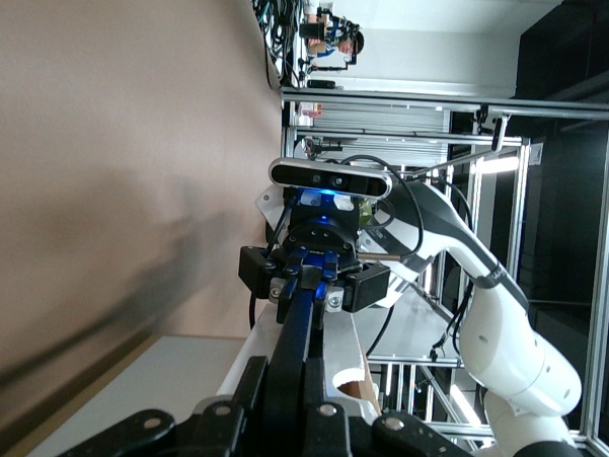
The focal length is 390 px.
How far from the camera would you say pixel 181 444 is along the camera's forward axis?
10.9cm

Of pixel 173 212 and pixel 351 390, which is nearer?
pixel 351 390

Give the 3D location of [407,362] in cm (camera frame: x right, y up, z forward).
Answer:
(53.9, -69.7, 203.1)

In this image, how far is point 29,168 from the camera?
0.22 m

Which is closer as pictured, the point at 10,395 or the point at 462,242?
the point at 10,395

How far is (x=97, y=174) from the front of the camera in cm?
28.4

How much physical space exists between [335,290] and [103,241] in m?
0.18

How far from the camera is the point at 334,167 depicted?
33.9 centimetres

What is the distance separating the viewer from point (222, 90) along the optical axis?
61.0 centimetres

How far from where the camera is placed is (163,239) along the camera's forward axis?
41.1 centimetres

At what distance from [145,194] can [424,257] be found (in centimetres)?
37.7

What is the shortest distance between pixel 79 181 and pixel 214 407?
0.21m

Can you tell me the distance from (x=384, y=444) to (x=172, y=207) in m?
0.37

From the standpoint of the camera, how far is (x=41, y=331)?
0.767ft

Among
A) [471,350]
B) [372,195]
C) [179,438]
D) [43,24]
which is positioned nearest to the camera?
[179,438]

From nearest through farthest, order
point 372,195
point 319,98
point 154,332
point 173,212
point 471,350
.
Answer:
point 372,195 → point 154,332 → point 173,212 → point 471,350 → point 319,98

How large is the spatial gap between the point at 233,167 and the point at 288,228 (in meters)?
0.39

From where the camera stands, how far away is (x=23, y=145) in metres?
0.21

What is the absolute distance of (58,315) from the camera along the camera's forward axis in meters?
0.25

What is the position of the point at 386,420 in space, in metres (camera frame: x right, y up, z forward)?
(0.023, -0.054, 0.110)

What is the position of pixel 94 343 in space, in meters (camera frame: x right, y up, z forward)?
(-0.156, -0.085, 0.291)

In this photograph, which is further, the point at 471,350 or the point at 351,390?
the point at 471,350

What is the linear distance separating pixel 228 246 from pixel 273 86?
650mm
